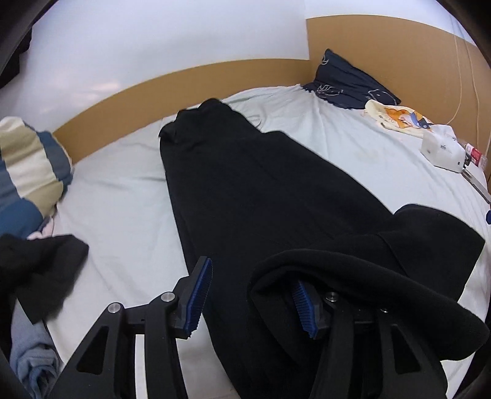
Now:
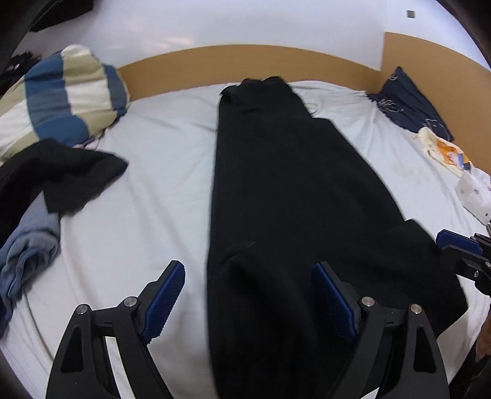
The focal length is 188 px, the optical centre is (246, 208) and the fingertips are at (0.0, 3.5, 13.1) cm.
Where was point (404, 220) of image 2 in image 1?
[391, 213]
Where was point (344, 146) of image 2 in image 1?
[306, 158]
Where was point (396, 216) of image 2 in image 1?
[381, 211]
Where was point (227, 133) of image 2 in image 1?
[178, 180]
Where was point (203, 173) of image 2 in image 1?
[169, 237]
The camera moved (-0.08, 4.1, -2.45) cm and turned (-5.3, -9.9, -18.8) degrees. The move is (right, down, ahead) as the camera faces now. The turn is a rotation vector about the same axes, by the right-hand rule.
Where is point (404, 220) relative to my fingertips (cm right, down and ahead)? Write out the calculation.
Match in image 1: (391, 213)
Lens distortion: too large to triangulate
Depth: about 18.4 cm
Right of the camera: about 21.0 cm
Down from the camera: about 1.6 cm
From the fingertips = (right, down, depth) - fingertips = (21.0, 1.6, 18.4) - (0.0, 3.5, 13.1) = (21.0, -1.9, 5.3) cm
Between the fingers? no
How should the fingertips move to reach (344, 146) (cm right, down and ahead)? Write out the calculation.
Match in image 1: (306, 158)
Lens distortion: too large to triangulate
Depth: about 28.2 cm
Right of the camera: about 17.1 cm
Down from the camera: about -10.8 cm
From the fingertips = (right, down, depth) - fingertips = (17.1, -10.8, 28.2) - (0.0, 3.5, 13.1) = (17.1, -14.3, 15.1) cm
Between the fingers? no
